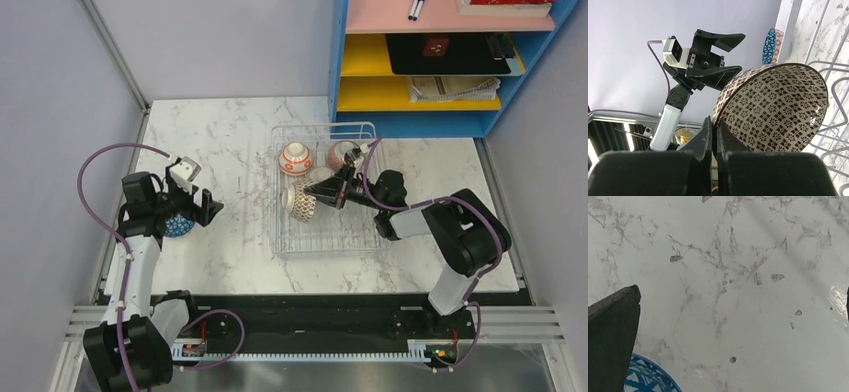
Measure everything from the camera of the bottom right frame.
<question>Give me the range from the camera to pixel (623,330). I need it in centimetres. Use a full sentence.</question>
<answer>The depth of pixel (623,330) is 13.4 centimetres.</answer>
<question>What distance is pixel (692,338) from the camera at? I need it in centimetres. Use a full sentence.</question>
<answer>Measured from the camera, pixel (692,338) is 29.3 centimetres away.</answer>
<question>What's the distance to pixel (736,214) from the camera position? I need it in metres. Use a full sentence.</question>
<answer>The camera sees pixel (736,214) at a depth of 0.305 metres.</answer>
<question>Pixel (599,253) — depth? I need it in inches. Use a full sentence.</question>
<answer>In this image, the depth of pixel (599,253) is roughly 12.0 inches.</answer>
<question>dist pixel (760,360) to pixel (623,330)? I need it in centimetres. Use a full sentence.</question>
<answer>Between pixel (760,360) and pixel (623,330), the distance is 17.3 centimetres.</answer>
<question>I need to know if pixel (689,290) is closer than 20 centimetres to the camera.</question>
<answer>No.</answer>
